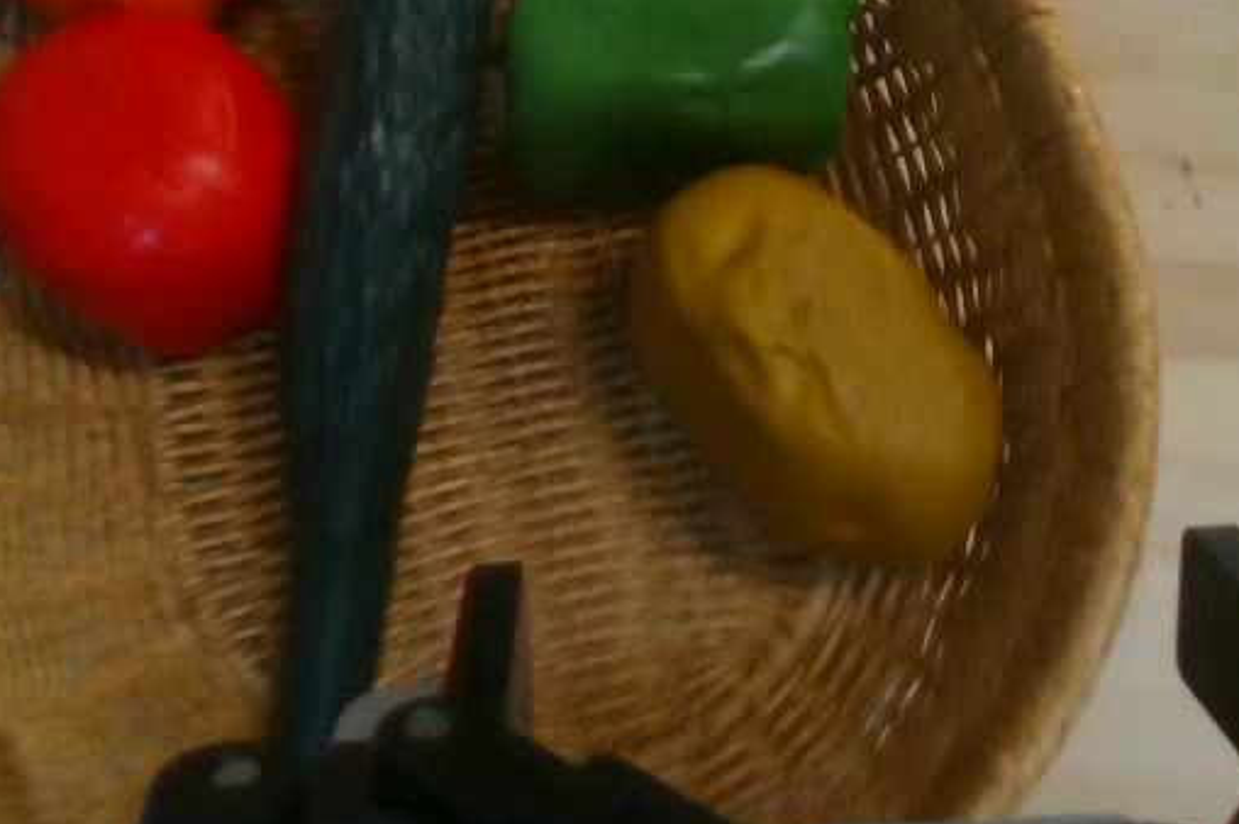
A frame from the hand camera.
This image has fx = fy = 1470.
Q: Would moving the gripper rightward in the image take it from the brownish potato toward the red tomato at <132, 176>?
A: no
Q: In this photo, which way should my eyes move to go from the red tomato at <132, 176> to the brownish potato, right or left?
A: right
